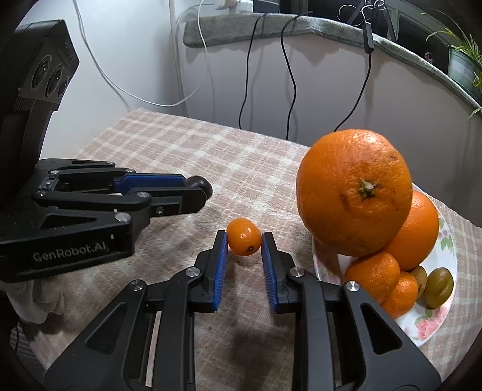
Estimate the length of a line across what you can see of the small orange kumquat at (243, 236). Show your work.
Real size ≈ 2.7 cm
Edges: (241, 217), (246, 256)
Size in the image = √((246 − 241)² + (256 − 217)²) = 39 px
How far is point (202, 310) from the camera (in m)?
0.07
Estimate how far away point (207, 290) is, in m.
0.07
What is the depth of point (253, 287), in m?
0.12
